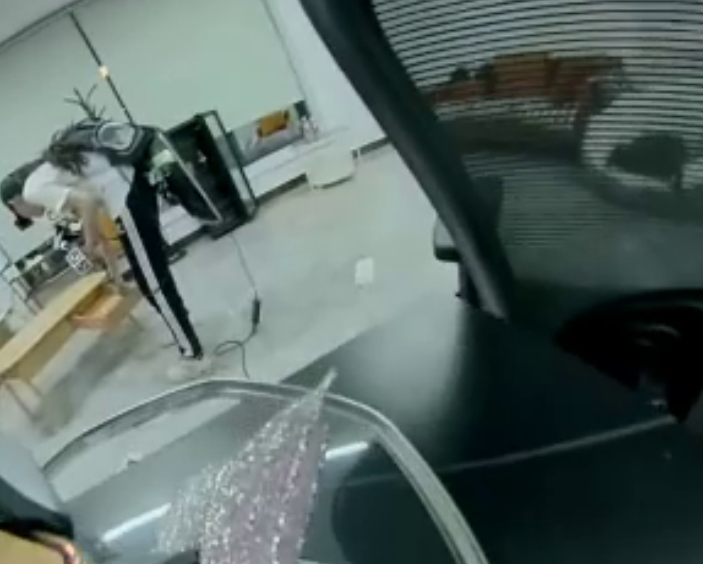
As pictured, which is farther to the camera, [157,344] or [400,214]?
[400,214]

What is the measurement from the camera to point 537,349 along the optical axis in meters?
0.203

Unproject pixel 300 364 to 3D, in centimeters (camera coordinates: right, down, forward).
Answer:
(-20.0, 32.7, 146.6)

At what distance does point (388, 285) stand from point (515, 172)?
1622 mm

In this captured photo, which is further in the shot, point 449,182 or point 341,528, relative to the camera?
point 449,182

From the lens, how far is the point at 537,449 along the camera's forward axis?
0.152 m

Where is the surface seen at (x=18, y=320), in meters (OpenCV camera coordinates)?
(-2.815, 0.177, 2.352)

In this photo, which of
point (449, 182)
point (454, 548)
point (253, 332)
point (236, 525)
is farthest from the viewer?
point (253, 332)

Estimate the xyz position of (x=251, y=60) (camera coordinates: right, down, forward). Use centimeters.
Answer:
(-89.3, -233.1, 364.4)

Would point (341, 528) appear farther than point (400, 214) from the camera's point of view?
No

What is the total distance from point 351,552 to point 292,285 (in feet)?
6.511

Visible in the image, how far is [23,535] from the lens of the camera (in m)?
0.069

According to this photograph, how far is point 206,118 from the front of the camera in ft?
10.517

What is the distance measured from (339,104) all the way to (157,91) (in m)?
1.796

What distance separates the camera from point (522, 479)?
0.464ft

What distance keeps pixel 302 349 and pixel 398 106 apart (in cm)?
141.1

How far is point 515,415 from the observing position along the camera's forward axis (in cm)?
17.0

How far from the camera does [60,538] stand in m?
0.075

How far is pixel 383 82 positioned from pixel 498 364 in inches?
6.15

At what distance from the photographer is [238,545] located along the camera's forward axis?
73 mm

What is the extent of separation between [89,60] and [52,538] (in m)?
4.084

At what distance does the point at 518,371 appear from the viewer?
0.634ft

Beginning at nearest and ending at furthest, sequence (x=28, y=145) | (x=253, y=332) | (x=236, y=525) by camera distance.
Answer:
1. (x=236, y=525)
2. (x=253, y=332)
3. (x=28, y=145)
